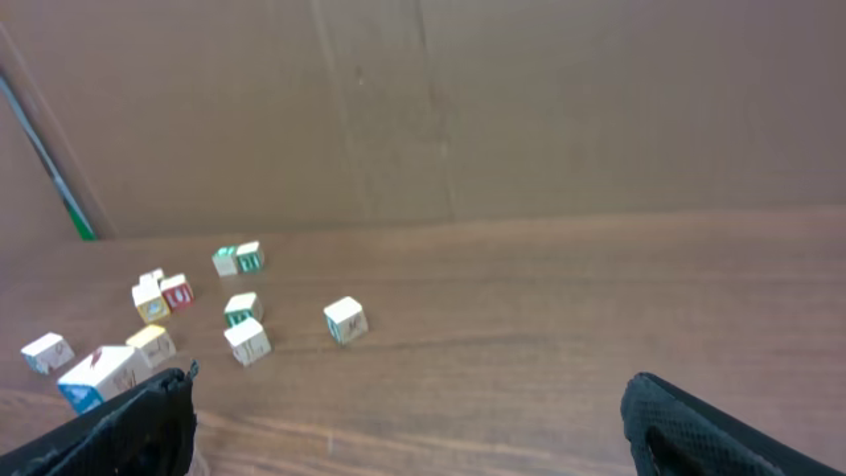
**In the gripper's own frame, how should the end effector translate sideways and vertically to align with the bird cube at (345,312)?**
Move 7.3cm left and 17.0cm down.

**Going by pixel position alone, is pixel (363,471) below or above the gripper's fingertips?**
Pixel (363,471) appears below the gripper's fingertips in the photo.

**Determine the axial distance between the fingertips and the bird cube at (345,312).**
Estimated 27.8cm.

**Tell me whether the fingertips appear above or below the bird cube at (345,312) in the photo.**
In the photo, the fingertips are below the bird cube at (345,312).

